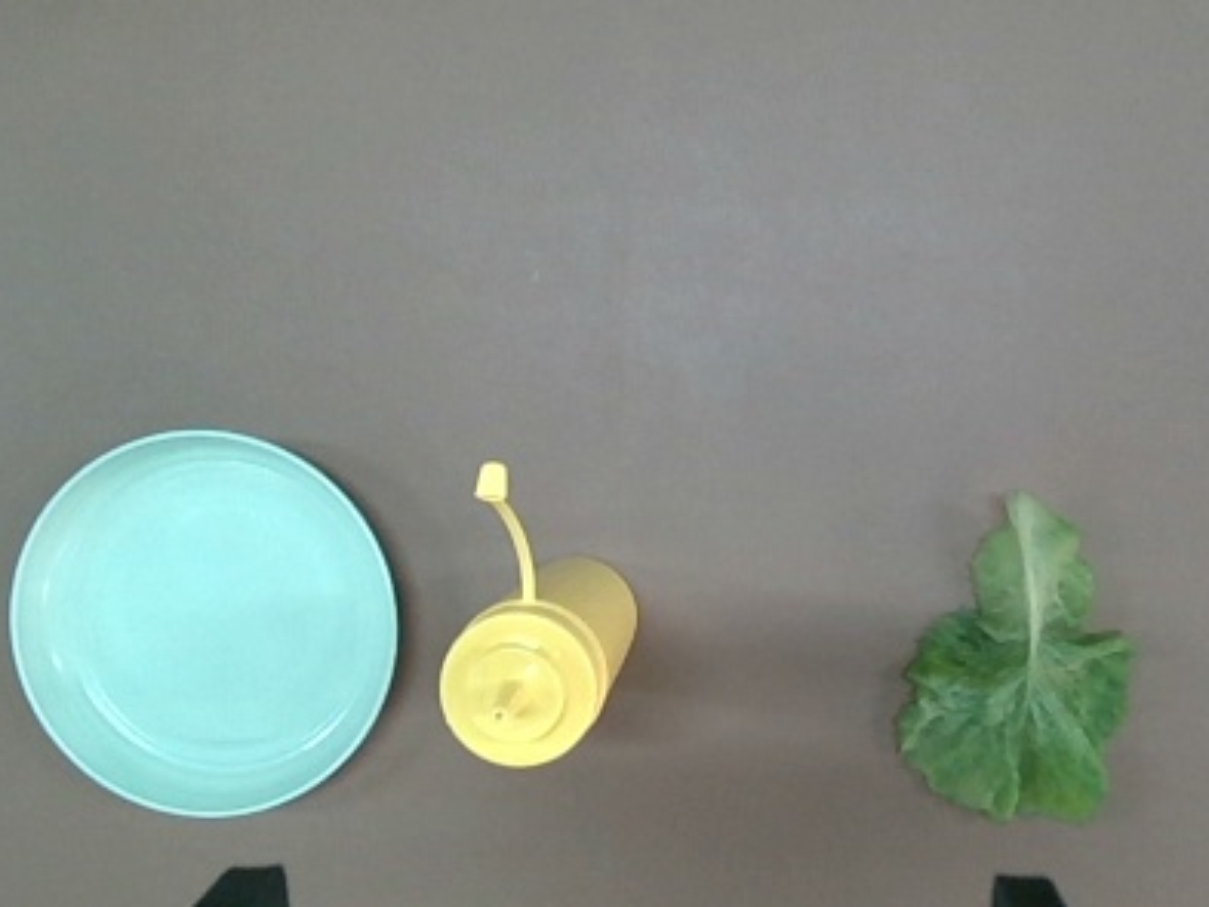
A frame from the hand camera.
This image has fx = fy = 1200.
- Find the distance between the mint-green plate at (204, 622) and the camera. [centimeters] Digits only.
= 61.7
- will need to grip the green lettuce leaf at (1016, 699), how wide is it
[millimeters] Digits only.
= 108
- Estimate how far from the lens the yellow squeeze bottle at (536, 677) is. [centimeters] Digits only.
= 44.9
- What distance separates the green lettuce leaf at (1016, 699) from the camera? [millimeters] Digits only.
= 609
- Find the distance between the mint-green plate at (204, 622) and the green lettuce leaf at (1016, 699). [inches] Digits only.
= 16.6
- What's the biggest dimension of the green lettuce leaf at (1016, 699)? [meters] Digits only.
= 0.157
